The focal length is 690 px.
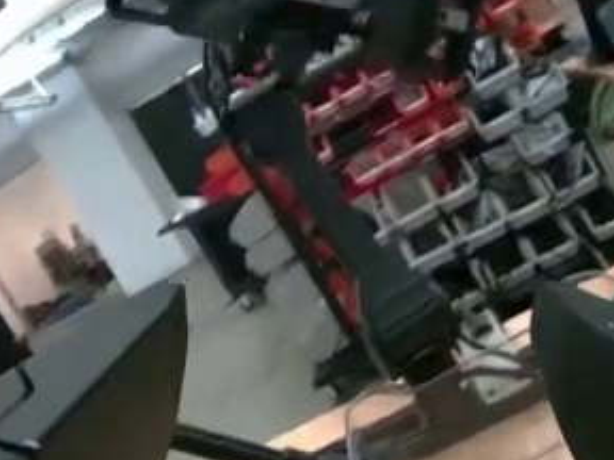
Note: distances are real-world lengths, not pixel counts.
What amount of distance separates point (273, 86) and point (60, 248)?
452.6 centimetres

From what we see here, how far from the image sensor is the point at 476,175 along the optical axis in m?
2.336

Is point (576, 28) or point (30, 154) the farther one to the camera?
point (30, 154)

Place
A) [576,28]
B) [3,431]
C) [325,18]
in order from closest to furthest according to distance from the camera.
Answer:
[3,431] < [325,18] < [576,28]

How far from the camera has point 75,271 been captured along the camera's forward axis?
4.902 m

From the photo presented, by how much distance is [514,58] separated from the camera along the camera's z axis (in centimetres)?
225.2

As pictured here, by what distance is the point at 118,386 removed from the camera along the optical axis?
0.077 metres

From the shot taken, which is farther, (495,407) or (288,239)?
(288,239)

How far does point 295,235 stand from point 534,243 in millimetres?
923

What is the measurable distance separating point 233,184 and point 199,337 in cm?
165.5

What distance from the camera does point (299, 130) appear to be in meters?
0.703

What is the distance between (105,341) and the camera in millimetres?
82

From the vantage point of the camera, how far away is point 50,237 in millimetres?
4870

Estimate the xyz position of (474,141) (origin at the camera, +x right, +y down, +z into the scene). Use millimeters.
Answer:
(561, -300, 2322)

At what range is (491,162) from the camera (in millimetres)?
2331

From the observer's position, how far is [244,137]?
0.696 metres

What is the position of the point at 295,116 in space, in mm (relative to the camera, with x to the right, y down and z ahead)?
(-13, -118, 705)

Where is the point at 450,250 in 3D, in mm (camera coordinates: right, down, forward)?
(484, 65, 2348)

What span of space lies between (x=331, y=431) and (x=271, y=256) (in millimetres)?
2119

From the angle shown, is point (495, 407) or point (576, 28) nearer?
point (495, 407)

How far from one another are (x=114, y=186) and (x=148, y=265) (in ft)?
1.985

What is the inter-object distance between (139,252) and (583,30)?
11.258 ft

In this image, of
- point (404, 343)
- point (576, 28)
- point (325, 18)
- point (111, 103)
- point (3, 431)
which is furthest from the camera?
point (111, 103)
